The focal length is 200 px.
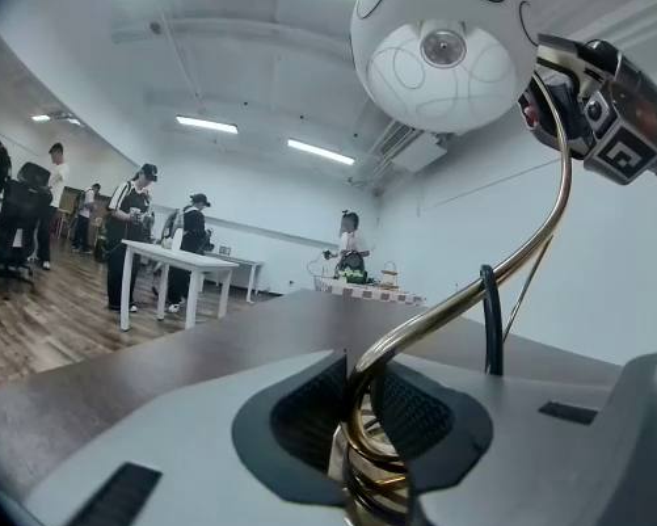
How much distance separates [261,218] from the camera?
14.241 feet

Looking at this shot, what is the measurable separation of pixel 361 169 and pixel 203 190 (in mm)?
3571

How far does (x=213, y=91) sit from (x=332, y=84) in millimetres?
2117

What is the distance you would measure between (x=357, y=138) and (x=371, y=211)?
6.526ft

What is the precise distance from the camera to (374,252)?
15.027ft

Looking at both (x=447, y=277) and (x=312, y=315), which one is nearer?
(x=312, y=315)

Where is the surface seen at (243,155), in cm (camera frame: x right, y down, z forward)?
(-206.4, -246.3, 418.1)

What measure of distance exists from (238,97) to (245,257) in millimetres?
3138

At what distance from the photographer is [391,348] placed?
0.089m

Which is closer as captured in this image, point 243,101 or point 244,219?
point 243,101

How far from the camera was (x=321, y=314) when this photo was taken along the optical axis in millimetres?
606

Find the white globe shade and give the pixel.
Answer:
(441, 43)

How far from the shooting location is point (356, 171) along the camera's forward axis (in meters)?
4.207

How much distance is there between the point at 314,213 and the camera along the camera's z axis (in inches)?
179.82

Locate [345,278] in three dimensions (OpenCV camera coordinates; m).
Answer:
(0.170, 0.162, 2.003)

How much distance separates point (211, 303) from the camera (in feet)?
9.378

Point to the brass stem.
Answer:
[543, 231]

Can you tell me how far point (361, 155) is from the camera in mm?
3694

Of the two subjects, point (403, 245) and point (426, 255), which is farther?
point (403, 245)
